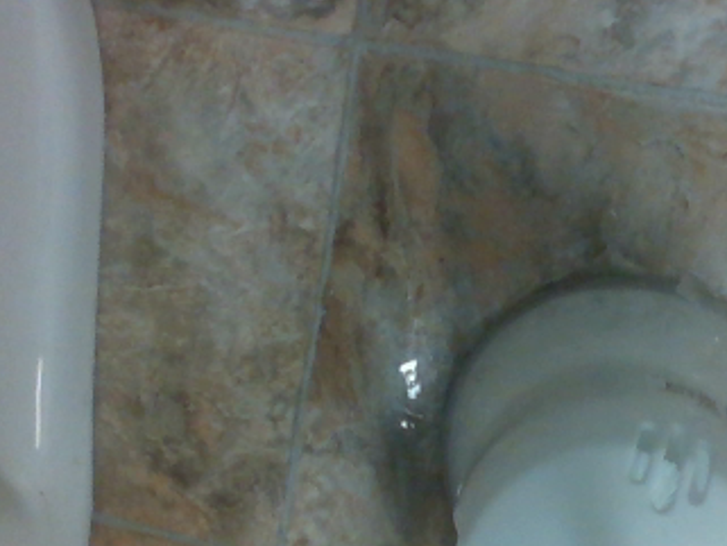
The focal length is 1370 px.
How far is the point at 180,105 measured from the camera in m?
0.462

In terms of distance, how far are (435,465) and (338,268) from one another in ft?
0.241

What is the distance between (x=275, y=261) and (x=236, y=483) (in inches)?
3.06

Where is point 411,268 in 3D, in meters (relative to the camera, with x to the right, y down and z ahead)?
(0.016, -0.002, 0.452)

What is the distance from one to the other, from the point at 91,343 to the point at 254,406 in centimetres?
5.9

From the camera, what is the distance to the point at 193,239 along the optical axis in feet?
1.526

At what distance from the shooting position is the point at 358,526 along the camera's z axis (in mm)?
463

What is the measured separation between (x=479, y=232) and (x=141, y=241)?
0.114 meters

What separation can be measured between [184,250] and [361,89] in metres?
0.080

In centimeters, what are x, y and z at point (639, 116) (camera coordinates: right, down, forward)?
(8.7, -4.9, 43.3)

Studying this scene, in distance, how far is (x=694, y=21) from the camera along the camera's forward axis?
1.403ft

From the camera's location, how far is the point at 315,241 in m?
0.458

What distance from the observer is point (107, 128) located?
46.8cm

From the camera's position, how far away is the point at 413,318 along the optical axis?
453 millimetres

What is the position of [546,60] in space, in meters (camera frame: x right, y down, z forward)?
(0.058, -0.067, 0.437)

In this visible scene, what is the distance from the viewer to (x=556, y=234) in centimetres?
44.2

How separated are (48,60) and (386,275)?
12.7cm

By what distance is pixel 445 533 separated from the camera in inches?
18.09
